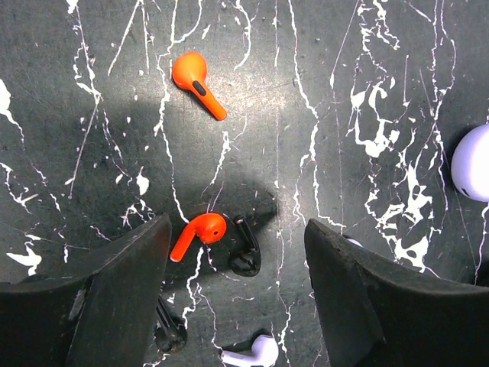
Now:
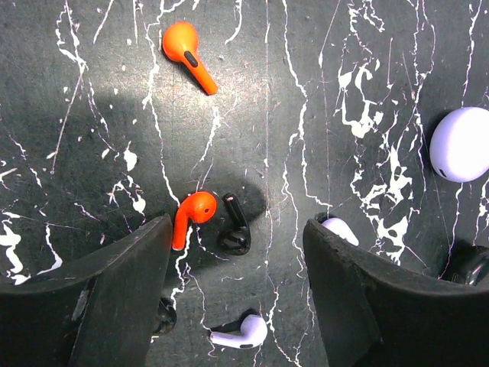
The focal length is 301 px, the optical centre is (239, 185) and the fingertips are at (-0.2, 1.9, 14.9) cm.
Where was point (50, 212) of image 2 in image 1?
[68, 235]
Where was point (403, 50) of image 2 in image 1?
[420, 66]
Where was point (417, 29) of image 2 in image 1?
[435, 44]
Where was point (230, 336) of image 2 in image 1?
[241, 355]
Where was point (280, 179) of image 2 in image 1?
[291, 200]
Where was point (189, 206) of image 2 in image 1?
[198, 225]
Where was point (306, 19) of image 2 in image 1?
[317, 41]
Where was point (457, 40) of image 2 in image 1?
[480, 53]
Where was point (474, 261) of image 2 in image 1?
out of view
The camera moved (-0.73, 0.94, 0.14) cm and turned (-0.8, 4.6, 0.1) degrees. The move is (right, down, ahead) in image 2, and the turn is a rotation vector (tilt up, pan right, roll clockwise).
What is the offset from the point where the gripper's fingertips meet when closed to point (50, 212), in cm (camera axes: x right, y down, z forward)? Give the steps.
Same point in image 1: (68, 235)
Lens distortion: small
Without the rotation = (68, 235) rotated by (0.8, -4.6, -0.1) degrees = (35, 233)
Shift in y = 233 - 212 = 21 px
Pixels from centre = 233 - 185 = 48 px
Depth = (focal length * move down - pixels from centre * move ahead) / shift = (301 * 0.94 - 48 * 0.14) / 21 = (282.94 - 6.72) / 21 = 276.22 / 21 = 13.2 cm
Right of the camera = (x - centre x) * depth / focal length = (50 - 239) * 13.2 / 301 = -8.3 cm
Down from the camera = (y - centre y) * depth / focal length = (212 - 185) * 13.2 / 301 = 1.2 cm
Offset = (right, down, depth) - fingertips = (-8.3, 1.2, 13.2) - (-0.2, 1.9, 14.9) = (-8.1, -0.7, -1.7) cm
Between the fingers? no
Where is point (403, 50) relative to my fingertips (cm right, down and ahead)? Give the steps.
Same point in image 1: (420, 66)
Lens distortion: small
Without the rotation = (420, 66) rotated by (0.8, -4.6, -0.1) degrees = (389, 66)
Shift in y = 66 - 50 = 16 px
Pixels from centre = 66 - 185 = -119 px
Depth = (focal length * move down - pixels from centre * move ahead) / shift = (301 * 0.94 - (-119) * 0.14) / 16 = (282.94 - (-16.66)) / 16 = 299.6 / 16 = 18.7 cm
Right of the camera ~ 10.3 cm
Down from the camera ~ -8.6 cm
Offset = (right, down, depth) - fingertips = (10.3, -8.6, 18.7) - (-0.2, 1.9, 14.9) = (10.5, -10.5, 3.8) cm
Between the fingers? no
